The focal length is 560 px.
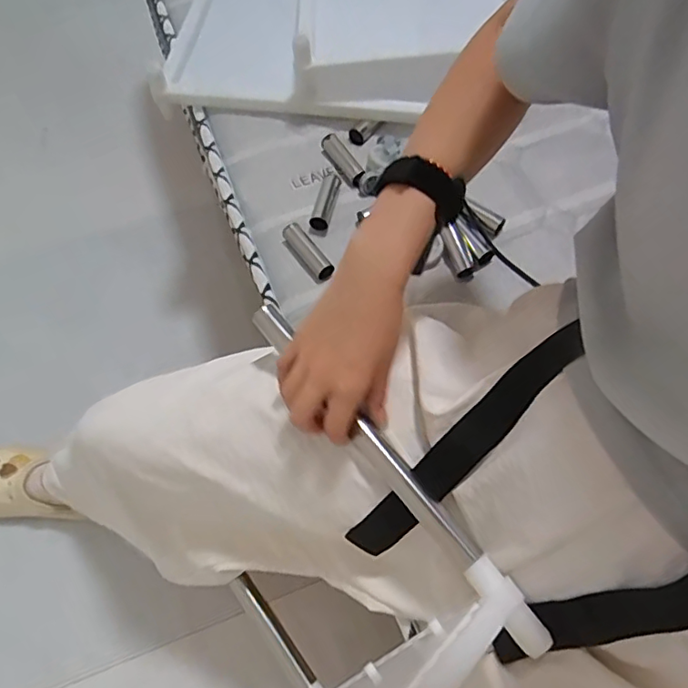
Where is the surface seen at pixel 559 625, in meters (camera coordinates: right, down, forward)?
(0.142, 0.186, 0.370)

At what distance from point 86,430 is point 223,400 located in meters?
0.148

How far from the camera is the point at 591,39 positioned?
28.7 centimetres

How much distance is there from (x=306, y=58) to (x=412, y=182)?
1.272ft

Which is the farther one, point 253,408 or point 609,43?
point 253,408

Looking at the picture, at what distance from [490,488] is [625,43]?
27.8 cm

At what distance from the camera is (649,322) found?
293mm

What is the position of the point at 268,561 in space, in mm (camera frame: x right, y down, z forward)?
(-71, 206, 529)

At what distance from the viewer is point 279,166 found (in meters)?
0.714

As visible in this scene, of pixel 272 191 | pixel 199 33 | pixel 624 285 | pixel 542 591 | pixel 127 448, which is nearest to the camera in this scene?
pixel 624 285

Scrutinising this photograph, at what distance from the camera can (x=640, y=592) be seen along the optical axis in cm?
31.7

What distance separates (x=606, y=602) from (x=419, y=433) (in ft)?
0.529

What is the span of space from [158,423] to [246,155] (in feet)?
1.294

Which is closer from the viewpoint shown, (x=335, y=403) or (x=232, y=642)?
(x=335, y=403)

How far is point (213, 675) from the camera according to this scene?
842mm

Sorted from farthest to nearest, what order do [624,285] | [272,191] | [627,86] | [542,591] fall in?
[272,191]
[542,591]
[624,285]
[627,86]

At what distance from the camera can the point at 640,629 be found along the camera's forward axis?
1.067 feet

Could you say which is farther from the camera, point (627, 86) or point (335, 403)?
point (335, 403)

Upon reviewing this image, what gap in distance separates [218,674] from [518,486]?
2.260 ft

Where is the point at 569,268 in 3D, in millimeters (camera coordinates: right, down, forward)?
(261, -88, 651)

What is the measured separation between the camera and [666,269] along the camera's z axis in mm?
273

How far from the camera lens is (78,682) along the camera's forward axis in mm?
793

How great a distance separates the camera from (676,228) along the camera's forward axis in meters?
0.259
